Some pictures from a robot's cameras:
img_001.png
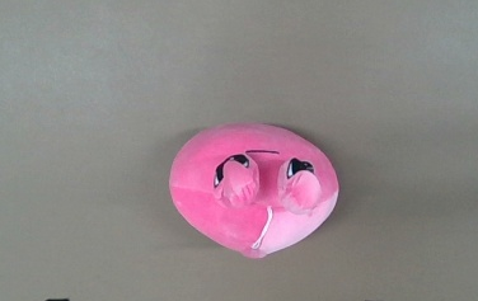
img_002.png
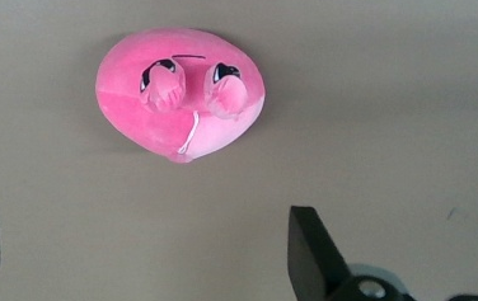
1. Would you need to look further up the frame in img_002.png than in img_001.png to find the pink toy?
Yes.
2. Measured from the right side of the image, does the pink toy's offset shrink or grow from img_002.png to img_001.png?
Shrink.
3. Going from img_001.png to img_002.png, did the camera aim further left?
No.
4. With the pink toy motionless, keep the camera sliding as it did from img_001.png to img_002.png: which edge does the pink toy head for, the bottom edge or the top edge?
The top edge.
